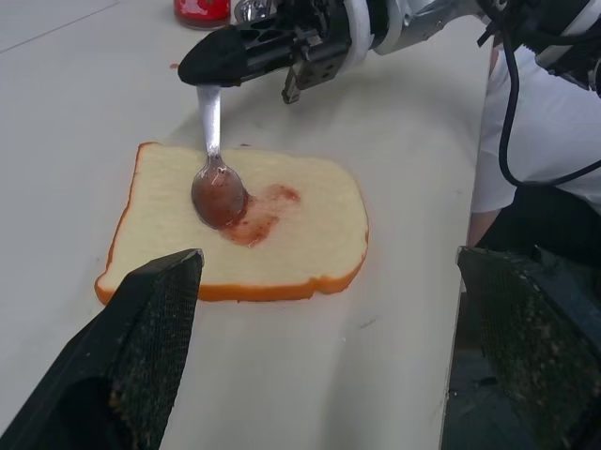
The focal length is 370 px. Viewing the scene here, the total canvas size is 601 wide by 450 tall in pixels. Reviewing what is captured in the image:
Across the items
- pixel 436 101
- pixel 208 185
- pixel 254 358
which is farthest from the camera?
pixel 436 101

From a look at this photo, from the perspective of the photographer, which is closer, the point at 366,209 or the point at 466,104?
the point at 366,209

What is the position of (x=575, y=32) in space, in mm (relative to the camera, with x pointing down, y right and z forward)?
(-126, 176, 235)

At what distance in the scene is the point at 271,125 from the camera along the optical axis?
0.282m

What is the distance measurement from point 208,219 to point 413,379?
130 millimetres

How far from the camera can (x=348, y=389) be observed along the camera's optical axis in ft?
0.538

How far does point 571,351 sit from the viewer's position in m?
0.061

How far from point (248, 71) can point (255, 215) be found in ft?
0.278

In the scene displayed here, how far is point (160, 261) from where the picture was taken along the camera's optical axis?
8.9 cm

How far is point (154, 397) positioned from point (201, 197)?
14.3 centimetres

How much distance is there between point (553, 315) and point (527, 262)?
1.6 centimetres

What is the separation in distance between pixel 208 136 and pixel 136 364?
18.4 cm

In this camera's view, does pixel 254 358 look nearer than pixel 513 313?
No

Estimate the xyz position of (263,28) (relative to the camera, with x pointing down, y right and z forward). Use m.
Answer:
(-0.118, -0.022, 0.217)

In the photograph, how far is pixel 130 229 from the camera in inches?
7.58

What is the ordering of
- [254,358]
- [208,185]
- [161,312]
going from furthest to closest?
[208,185]
[254,358]
[161,312]

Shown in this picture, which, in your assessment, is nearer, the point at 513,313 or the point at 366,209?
the point at 513,313

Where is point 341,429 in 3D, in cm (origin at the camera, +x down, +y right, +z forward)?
(8.4, 1.7, 15.3)

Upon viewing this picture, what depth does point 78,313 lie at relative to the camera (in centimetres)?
17.0

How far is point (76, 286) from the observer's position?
178 millimetres

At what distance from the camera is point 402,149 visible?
0.937 feet

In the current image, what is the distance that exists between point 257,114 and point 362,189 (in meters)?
0.105

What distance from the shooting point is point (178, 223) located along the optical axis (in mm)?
199
